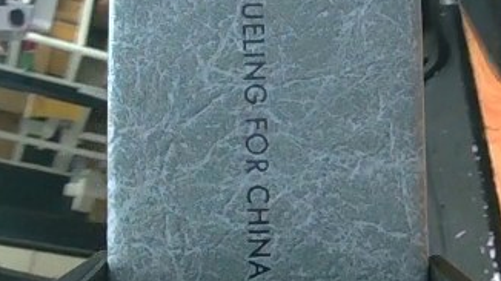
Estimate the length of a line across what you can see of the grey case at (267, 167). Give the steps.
Physical size ≈ 5.8 cm
Opposite edges: (109, 167), (423, 167)
Apparent size = 423 - 109 = 314 px
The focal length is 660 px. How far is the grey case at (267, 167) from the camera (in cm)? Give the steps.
Depth = focal length × physical size / apparent size = 660 × 5.8 / 314 = 12.2 cm
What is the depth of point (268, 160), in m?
0.120
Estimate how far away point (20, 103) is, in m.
4.630
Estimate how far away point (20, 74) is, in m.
4.403
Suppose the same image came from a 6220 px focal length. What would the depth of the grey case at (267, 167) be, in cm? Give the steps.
Depth = focal length × physical size / apparent size = 6220 × 5.8 / 314 = 114.9 cm
